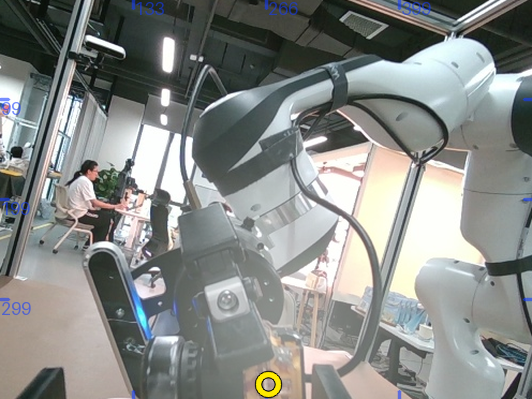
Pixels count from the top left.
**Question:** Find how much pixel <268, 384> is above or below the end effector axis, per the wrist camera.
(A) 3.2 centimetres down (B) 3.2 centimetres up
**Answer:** (A)

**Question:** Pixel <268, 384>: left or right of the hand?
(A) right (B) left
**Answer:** (A)

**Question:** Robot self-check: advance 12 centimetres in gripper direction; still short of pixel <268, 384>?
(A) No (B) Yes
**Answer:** (A)

